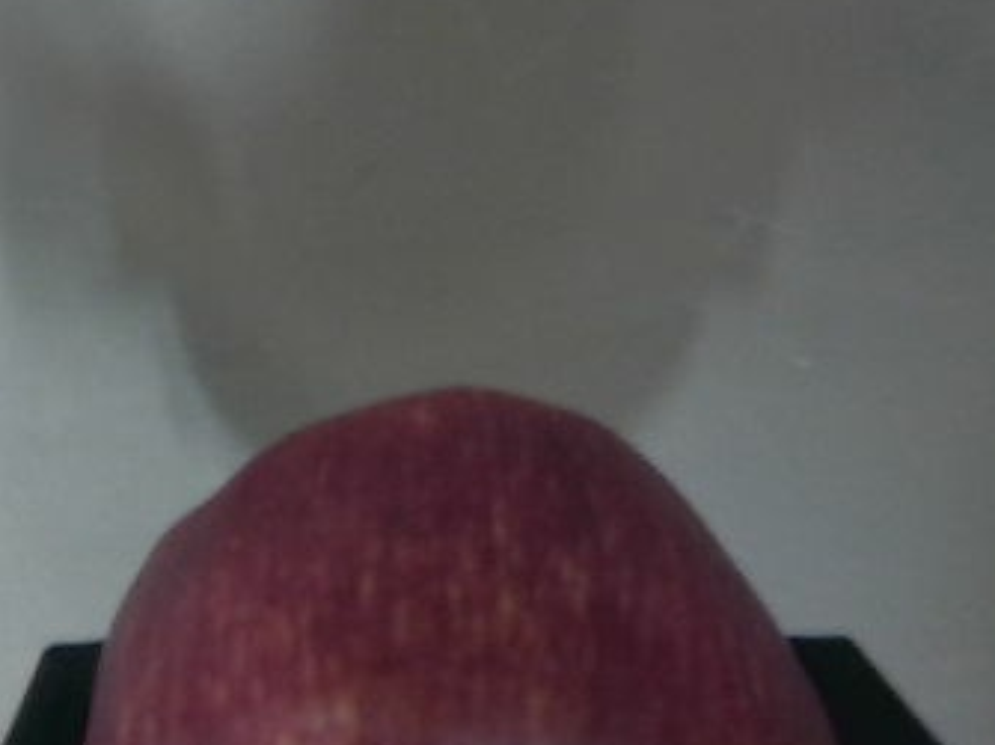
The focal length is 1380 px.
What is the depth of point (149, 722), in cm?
11.8
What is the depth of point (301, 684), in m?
0.11
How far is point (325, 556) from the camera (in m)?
0.12
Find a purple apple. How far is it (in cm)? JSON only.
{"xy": [444, 663], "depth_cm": 11.2}
